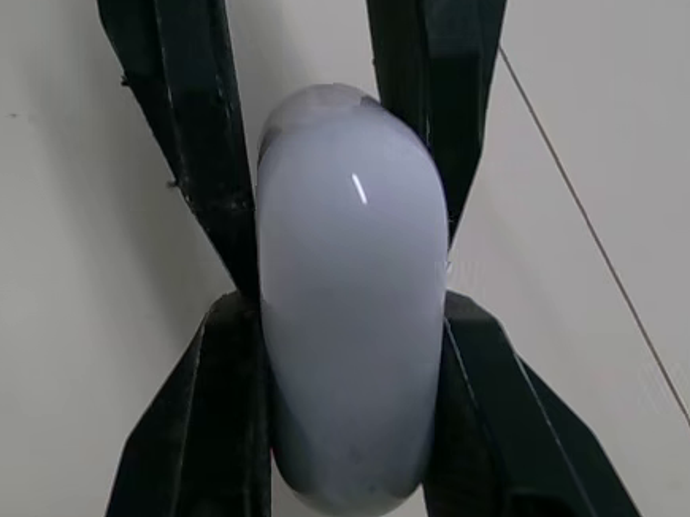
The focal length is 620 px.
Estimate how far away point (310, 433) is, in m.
0.069
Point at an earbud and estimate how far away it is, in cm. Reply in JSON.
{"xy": [351, 197], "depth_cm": 6.2}
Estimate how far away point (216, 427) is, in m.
0.062
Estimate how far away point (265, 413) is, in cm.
6.9
